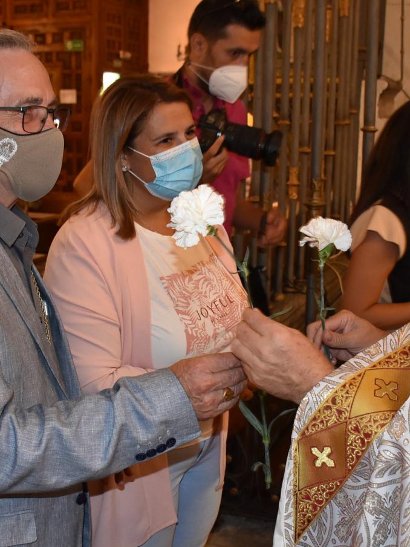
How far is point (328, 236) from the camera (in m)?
1.58
